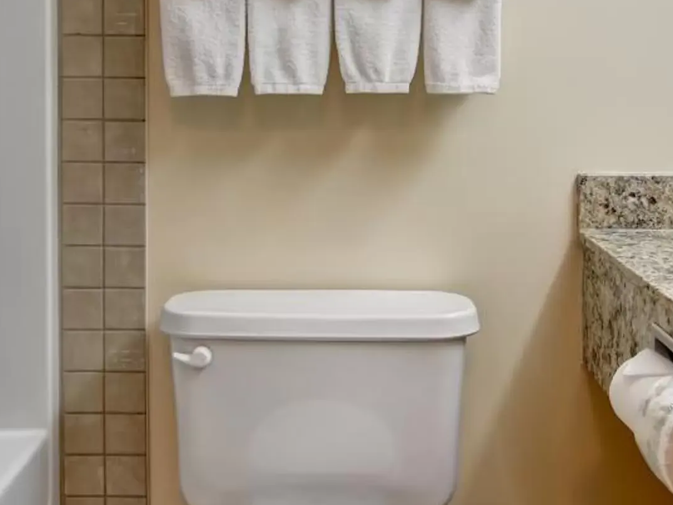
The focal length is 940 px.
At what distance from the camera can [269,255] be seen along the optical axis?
1.62m

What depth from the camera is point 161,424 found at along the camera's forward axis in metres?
1.69

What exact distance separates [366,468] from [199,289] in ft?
1.35

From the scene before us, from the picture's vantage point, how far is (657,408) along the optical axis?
3.50ft

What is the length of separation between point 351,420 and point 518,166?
51 cm

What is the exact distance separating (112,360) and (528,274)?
74 cm

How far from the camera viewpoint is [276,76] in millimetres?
1467

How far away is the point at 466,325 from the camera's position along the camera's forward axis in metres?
1.48

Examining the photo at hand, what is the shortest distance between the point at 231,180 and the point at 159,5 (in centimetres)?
32

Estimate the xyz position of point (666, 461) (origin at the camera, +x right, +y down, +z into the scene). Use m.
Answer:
(0.36, 0.22, 1.04)

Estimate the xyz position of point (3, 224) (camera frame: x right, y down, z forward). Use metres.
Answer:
(-0.56, -0.05, 1.59)

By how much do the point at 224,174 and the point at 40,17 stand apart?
402 mm

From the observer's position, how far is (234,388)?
1.50 meters

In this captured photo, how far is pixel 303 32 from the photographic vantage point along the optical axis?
145 centimetres

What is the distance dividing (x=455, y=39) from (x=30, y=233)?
78cm

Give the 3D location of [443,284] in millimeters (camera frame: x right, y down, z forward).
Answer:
(187, 50, 1632)

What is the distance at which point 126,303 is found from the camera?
1646mm

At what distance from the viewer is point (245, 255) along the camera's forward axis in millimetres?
1626
